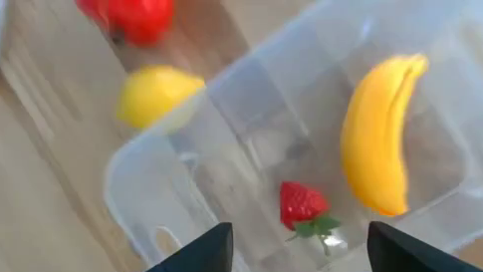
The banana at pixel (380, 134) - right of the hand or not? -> Yes.
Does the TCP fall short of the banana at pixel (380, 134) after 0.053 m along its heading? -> Yes.
